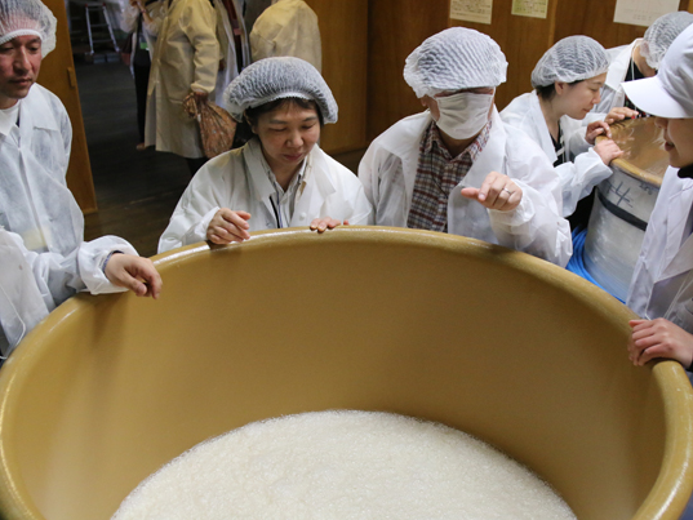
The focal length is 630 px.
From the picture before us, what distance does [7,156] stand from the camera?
1.62 m

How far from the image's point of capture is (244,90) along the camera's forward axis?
136cm

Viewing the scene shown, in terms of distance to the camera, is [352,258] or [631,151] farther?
[631,151]

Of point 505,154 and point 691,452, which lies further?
point 505,154

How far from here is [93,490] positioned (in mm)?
1212

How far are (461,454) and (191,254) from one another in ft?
2.45

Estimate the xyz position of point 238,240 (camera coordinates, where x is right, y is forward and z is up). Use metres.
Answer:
(-0.23, 1.35, 0.04)

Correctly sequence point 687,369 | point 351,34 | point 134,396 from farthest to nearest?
point 351,34
point 134,396
point 687,369

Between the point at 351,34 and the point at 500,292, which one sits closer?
the point at 500,292

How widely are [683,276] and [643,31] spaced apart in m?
2.26

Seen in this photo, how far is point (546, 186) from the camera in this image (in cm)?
140

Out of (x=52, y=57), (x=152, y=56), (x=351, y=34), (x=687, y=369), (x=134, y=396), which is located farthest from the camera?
(x=351, y=34)

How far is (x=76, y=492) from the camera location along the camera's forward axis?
115 centimetres

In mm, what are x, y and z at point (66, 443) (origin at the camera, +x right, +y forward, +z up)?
(-489, 1130, -321)

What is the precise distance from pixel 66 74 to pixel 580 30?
257cm

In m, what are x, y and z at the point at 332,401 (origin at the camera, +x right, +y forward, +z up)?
(-0.03, 1.56, -0.35)

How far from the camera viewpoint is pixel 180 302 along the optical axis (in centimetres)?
131

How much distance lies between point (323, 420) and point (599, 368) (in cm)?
67

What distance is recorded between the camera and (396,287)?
1438mm

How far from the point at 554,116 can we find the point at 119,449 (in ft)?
5.80

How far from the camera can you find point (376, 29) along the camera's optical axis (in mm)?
4262

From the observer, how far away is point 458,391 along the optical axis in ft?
4.82

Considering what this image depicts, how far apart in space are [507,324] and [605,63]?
4.20 ft
